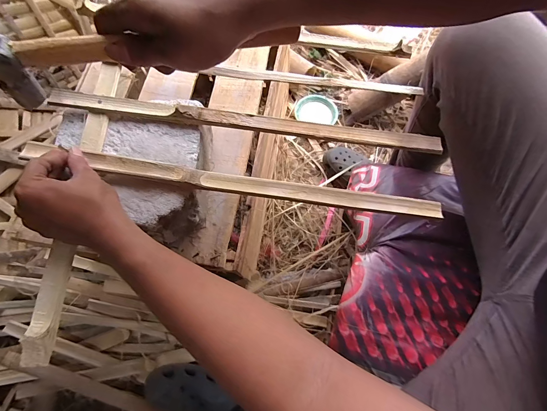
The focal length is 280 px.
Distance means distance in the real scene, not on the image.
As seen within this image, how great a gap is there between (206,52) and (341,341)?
425 mm

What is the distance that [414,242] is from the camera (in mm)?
497

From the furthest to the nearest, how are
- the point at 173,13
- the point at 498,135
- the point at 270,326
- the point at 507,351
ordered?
the point at 498,135
the point at 507,351
the point at 270,326
the point at 173,13

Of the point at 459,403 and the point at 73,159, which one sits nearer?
the point at 459,403

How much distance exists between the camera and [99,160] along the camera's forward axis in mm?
344

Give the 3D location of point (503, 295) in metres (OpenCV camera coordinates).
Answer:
(0.301, 0.117, 0.364)

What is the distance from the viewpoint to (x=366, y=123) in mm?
871

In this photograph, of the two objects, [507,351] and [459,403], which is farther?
[507,351]

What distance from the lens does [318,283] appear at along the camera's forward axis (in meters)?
0.685

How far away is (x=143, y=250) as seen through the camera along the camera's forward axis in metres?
0.268

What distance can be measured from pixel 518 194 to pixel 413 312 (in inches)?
8.98

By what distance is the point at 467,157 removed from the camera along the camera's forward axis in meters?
0.427

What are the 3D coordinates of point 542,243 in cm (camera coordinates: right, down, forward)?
(33.9, 4.8, 35.0)

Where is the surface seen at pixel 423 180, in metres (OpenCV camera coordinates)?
(0.299, -0.049, 0.553)

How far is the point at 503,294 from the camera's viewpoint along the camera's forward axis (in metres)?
0.365

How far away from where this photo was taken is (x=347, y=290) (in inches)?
18.60

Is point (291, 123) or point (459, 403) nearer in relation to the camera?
point (459, 403)

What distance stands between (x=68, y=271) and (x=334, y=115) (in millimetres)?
785

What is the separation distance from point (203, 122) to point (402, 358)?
0.454m

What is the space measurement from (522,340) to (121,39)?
50.6 cm

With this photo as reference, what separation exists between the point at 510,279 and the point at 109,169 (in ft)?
1.742

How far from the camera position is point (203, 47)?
216mm

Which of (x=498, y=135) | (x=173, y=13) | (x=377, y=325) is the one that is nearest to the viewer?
(x=173, y=13)
